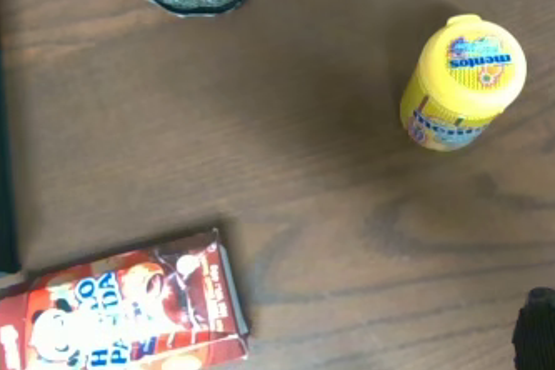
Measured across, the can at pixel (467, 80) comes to 2.2 inches.
